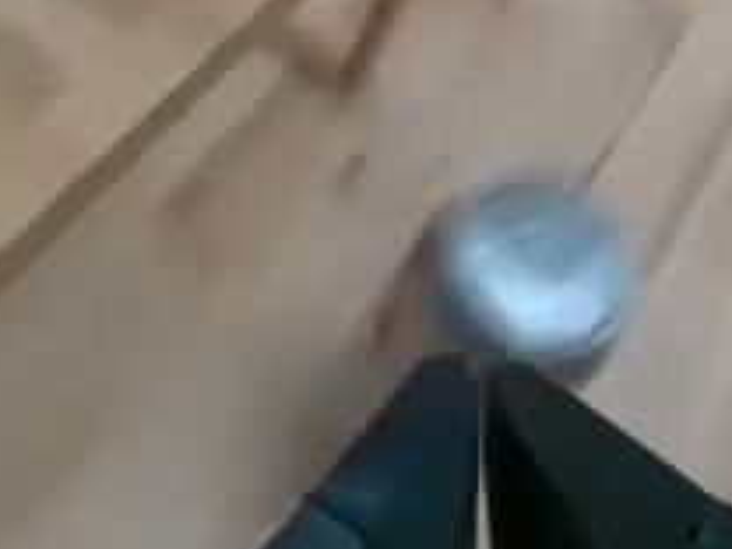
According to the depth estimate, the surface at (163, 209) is 42.5 centimetres from the camera.
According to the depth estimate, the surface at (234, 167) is 44.3 centimetres from the camera.
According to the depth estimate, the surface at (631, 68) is 53.6 centimetres from the camera.
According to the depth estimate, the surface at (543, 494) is 8.1 centimetres from the camera.
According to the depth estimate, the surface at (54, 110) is 23.5 centimetres from the camera.
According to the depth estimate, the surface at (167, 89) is 24.5 centimetres from the camera.
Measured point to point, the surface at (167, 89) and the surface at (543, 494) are 18.2 centimetres apart.
